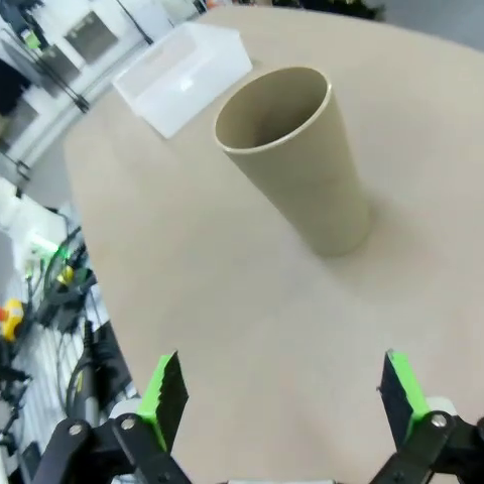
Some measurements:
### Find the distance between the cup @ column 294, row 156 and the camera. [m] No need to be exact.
0.22 metres

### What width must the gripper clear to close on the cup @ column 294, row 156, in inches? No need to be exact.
3 inches

